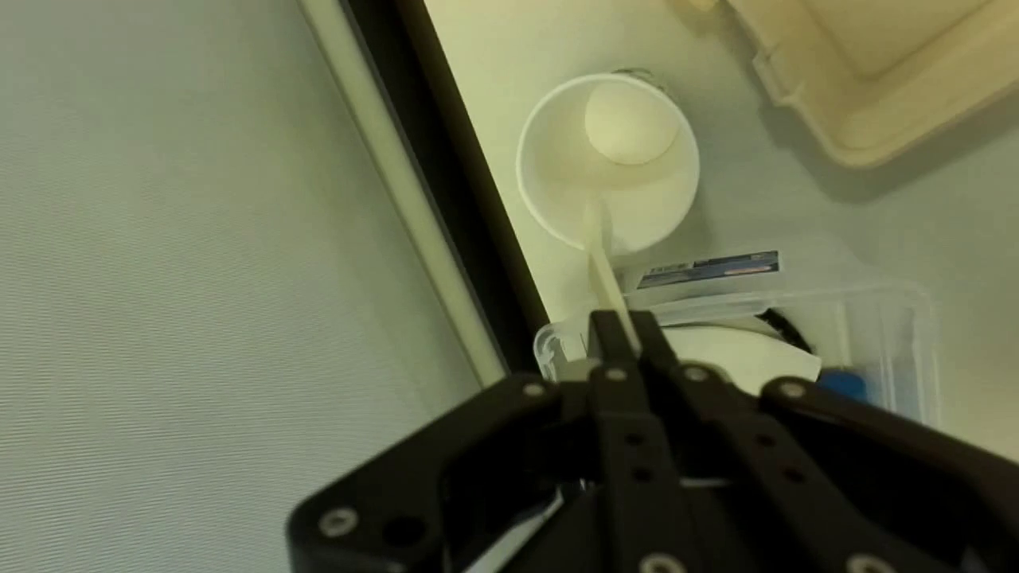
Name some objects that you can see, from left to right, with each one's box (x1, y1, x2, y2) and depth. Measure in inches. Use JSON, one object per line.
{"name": "white paper cup", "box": [516, 70, 699, 254], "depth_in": 13.1}
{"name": "black cable", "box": [755, 309, 814, 354], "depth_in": 16.1}

